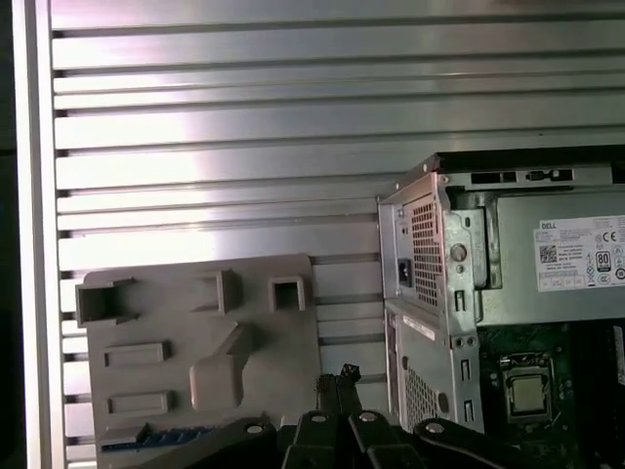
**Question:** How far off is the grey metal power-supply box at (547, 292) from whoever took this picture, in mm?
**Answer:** 228 millimeters

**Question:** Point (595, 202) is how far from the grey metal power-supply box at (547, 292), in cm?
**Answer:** 6.2 centimeters

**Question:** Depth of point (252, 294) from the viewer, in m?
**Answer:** 0.369 meters

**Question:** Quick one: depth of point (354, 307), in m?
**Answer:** 0.379 meters

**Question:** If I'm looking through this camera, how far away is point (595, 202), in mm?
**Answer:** 231 millimeters

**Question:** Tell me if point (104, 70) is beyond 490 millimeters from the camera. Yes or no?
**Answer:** no

